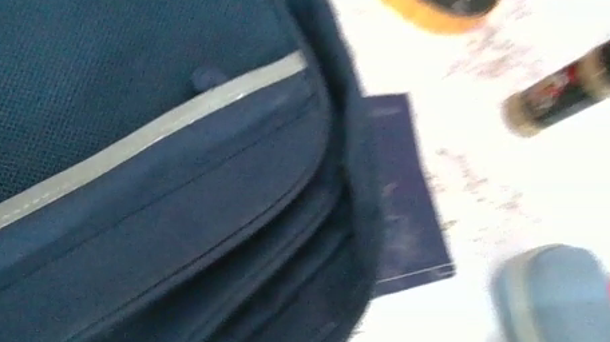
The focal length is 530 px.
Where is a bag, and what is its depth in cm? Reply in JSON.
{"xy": [67, 171], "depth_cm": 20.5}
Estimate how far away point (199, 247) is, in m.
0.215
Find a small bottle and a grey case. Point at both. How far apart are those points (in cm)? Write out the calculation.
Small bottle: pixel (587, 80), depth ≈ 37.4 cm
Grey case: pixel (574, 337), depth ≈ 33.8 cm
Gap across the image ≈ 18.1 cm
Depth gap = 37.4 − 33.8 = 3.6 cm
Straight-line distance = √(gap across the image² + depth gap²) = √(18.1² + 3.6²) = 18.5 cm
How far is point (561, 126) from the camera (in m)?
0.465
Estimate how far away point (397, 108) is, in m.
0.359
